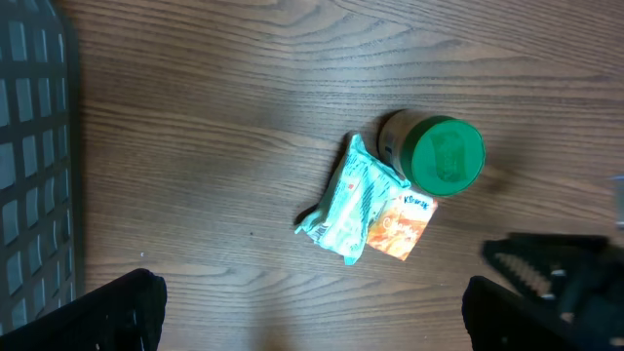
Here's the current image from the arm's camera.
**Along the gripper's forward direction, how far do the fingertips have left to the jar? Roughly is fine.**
17 cm

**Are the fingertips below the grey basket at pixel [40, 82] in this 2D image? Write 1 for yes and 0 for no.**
1

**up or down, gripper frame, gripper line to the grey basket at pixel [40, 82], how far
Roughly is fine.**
4 cm up

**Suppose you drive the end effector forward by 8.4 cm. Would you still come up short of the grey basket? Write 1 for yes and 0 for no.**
1

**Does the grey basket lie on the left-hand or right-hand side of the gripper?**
Left

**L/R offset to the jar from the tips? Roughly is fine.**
10 cm right

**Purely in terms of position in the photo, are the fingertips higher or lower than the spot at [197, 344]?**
Higher

